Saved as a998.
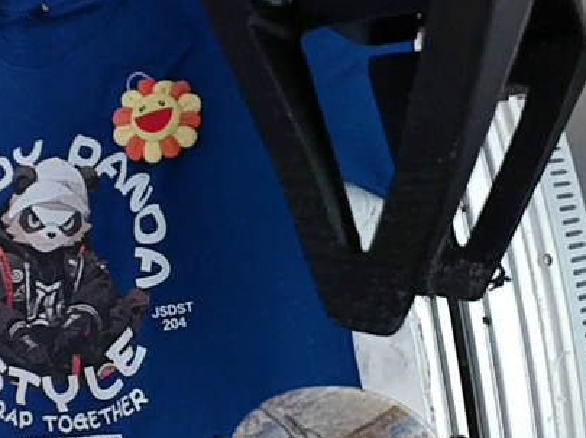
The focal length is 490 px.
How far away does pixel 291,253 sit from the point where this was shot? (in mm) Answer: 355 millimetres
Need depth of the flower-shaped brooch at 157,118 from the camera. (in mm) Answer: 362 millimetres
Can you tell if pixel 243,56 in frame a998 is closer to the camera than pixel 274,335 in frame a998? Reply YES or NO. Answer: YES
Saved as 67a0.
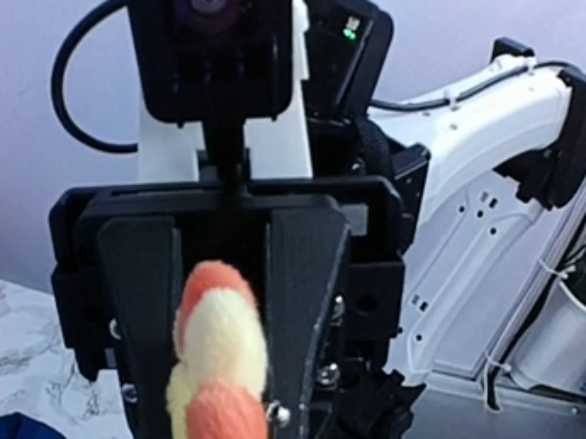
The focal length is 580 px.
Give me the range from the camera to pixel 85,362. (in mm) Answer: 170 millimetres
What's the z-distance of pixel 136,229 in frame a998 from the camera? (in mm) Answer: 360 millimetres
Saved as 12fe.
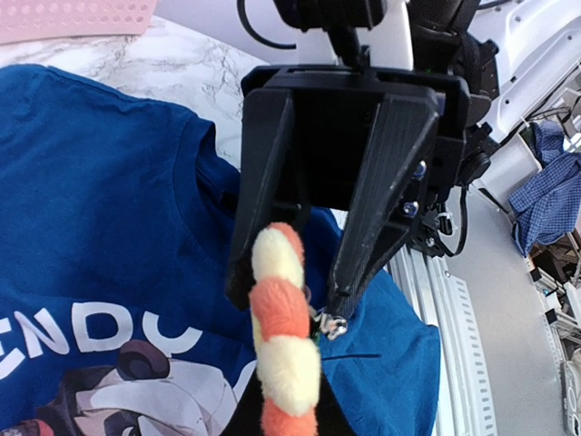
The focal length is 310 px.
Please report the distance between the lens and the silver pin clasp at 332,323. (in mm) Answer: 81 millimetres
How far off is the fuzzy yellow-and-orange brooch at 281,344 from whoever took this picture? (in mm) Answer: 53 millimetres
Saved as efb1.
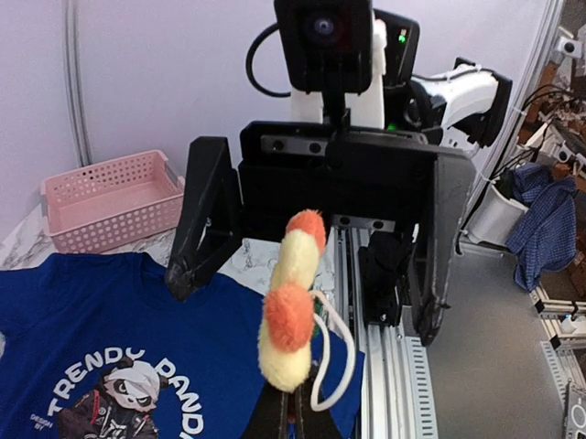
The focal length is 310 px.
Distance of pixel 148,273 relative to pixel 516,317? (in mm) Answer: 791 millimetres
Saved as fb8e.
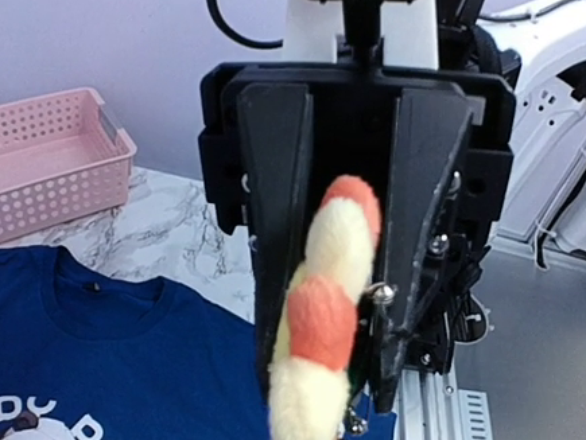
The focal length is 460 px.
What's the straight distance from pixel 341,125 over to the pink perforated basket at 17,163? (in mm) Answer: 638 millimetres
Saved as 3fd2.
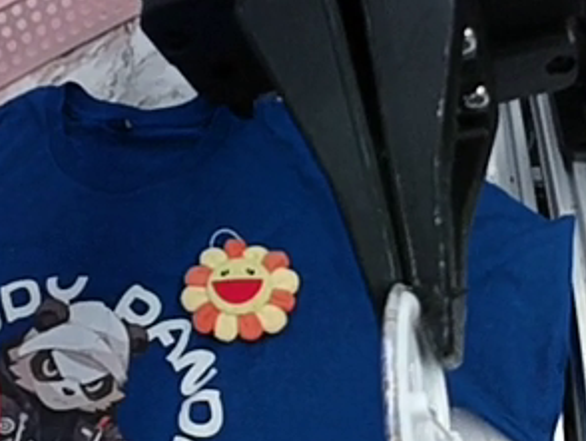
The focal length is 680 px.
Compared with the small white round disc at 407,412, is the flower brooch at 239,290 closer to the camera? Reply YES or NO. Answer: NO
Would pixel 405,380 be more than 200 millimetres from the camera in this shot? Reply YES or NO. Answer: NO
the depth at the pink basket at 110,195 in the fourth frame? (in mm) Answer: 649 millimetres
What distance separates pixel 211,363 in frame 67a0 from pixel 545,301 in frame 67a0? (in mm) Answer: 753 millimetres
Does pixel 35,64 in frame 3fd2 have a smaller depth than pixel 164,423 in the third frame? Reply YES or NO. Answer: NO
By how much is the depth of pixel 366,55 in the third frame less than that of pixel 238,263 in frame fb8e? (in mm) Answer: 441 millimetres
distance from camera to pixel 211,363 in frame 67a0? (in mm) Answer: 75 millimetres
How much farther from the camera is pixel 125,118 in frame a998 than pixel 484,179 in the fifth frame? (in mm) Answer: 225 millimetres
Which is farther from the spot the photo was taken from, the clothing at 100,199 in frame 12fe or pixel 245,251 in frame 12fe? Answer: the clothing at 100,199 in frame 12fe
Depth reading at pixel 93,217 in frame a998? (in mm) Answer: 364 millimetres
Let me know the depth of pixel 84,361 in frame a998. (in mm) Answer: 342 millimetres
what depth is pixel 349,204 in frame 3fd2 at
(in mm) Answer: 116 millimetres
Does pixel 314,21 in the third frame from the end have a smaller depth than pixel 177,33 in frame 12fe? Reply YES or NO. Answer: YES
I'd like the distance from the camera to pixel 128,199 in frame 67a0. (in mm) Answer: 151 millimetres
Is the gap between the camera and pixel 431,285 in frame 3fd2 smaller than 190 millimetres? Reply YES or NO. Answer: YES
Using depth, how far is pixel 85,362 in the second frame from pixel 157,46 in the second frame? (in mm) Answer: 105 millimetres
